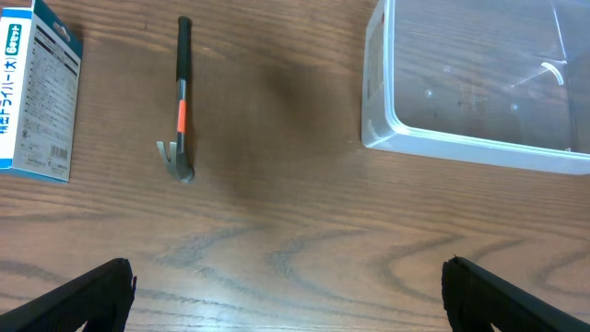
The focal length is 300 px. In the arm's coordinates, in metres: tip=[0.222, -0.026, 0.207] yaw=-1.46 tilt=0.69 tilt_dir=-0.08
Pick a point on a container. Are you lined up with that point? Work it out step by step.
Container: at (476, 82)
Where the gripper would land if it went straight down: (261, 244)
Offset right in the image ≈ 0.265 m
Offset up in the image ≈ 0.204 m
Image right, in the arm's axes = (cos(yaw), sin(yaw)) = (cos(-1.46), sin(-1.46)) = (0.111, -0.994)
Image up, in the arm's axes = (-sin(yaw), cos(yaw)) = (0.994, 0.111)
Move = offset right * image right + offset up * image up = 0.265 * (0.111, -0.994) + 0.204 * (0.994, 0.111) = (0.232, -0.241) m
Target = tip + move = (0.222, -0.026) + (0.232, -0.241) = (0.454, -0.267) m
Length of the move = sqrt(0.232^2 + (-0.241)^2) = 0.335 m
Lined up (within 0.02 m)? 0.335 >= 0.02, so no
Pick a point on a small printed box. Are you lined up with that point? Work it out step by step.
Small printed box: at (41, 52)
Where the gripper would land if it went straight down: (261, 244)
Offset right in the image ≈ -0.196 m
Offset up in the image ≈ 0.159 m
Image right, in the arm's axes = (cos(yaw), sin(yaw)) = (cos(-1.46), sin(-1.46)) = (0.111, -0.994)
Image up, in the arm's axes = (-sin(yaw), cos(yaw)) = (0.994, 0.111)
Move = offset right * image right + offset up * image up = -0.196 * (0.111, -0.994) + 0.159 * (0.994, 0.111) = (0.136, 0.212) m
Target = tip + move = (0.222, -0.026) + (0.136, 0.212) = (0.358, 0.186) m
Length of the move = sqrt(0.136^2 + 0.212^2) = 0.252 m
Lined up (within 0.02 m)? 0.252 >= 0.02, so no
